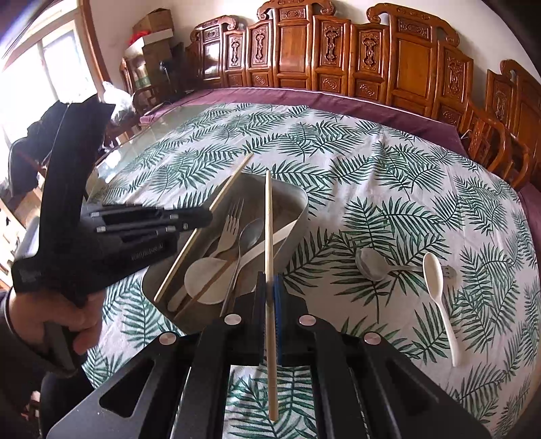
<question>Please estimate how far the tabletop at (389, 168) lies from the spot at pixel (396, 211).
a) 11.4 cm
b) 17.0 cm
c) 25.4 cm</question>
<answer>a</answer>
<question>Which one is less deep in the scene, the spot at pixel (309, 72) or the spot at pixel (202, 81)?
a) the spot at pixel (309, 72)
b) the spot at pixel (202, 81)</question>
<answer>a</answer>
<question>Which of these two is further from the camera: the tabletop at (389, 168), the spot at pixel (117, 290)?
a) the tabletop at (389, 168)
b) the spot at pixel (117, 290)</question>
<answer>a</answer>
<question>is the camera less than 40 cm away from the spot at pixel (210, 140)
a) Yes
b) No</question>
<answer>b</answer>
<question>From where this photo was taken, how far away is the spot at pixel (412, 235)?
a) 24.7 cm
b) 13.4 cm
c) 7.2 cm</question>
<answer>a</answer>
